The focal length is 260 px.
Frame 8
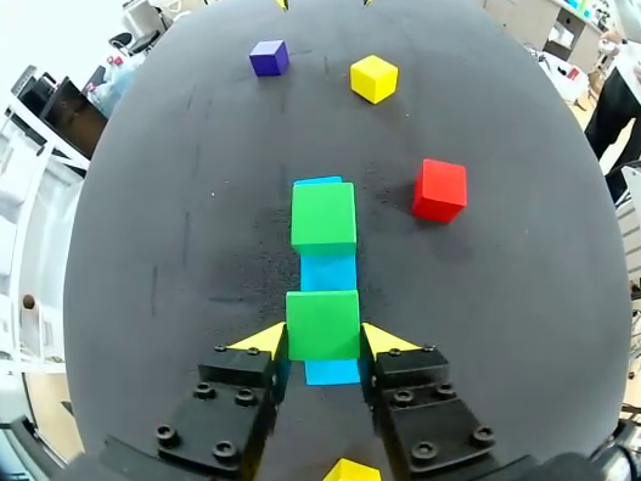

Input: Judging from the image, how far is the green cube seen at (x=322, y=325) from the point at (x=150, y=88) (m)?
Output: Estimated: 0.406 m.
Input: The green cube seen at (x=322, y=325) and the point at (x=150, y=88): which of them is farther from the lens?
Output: The point at (x=150, y=88) lies farther out.
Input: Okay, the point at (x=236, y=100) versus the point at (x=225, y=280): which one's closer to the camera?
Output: the point at (x=225, y=280)
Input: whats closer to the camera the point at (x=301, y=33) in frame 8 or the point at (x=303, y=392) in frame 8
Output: The point at (x=303, y=392) in frame 8 is nearer the lens.
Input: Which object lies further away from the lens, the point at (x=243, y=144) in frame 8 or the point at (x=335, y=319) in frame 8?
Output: The point at (x=243, y=144) in frame 8 is further away.
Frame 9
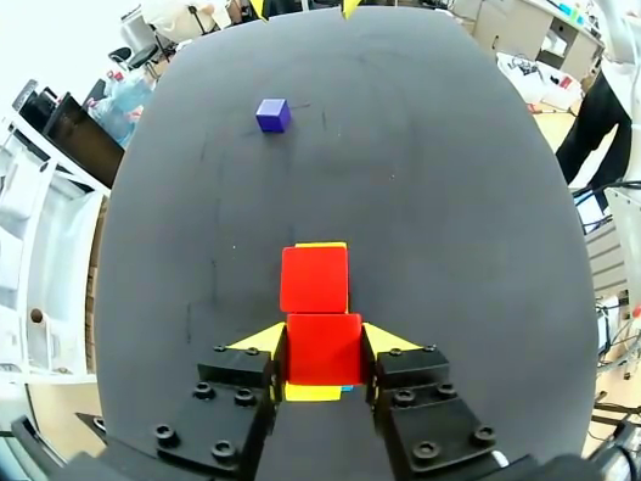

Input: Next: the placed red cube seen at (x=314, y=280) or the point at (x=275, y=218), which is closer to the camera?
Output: The placed red cube seen at (x=314, y=280) is nearer the lens.
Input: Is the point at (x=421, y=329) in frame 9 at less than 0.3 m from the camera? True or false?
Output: true
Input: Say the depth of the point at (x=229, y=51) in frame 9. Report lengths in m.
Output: About 0.387 m from the camera.
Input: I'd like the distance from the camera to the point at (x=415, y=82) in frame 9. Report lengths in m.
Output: Close to 0.304 m.
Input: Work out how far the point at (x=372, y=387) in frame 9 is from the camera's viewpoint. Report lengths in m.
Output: That's 0.081 m.
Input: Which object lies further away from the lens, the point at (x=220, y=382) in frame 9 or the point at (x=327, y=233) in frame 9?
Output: The farther one is the point at (x=327, y=233) in frame 9.
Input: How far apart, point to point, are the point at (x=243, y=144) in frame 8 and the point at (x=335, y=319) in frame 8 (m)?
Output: Estimated: 0.175 m.
